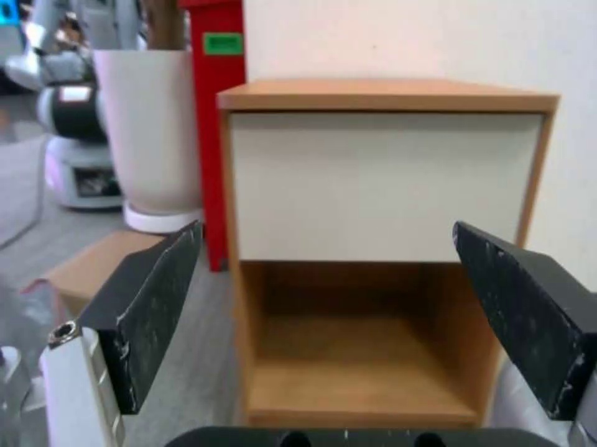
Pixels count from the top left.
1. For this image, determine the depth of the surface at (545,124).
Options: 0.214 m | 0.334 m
0.334 m
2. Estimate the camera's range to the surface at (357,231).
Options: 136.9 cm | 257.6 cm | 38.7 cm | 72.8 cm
38.7 cm
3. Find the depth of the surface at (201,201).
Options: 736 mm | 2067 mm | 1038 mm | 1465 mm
1038 mm
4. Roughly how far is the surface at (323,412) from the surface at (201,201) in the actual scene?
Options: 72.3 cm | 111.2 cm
72.3 cm
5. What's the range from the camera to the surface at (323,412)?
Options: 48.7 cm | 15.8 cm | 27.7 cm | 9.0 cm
48.7 cm
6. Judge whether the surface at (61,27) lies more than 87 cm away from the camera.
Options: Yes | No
Yes
